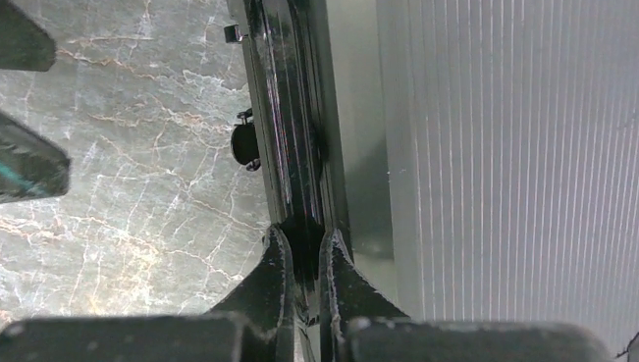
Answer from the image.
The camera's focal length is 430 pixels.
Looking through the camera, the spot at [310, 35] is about 13 cm away.
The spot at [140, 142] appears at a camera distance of 21 cm.
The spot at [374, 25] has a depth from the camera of 13 cm.
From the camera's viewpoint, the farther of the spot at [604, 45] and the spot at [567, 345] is the spot at [604, 45].
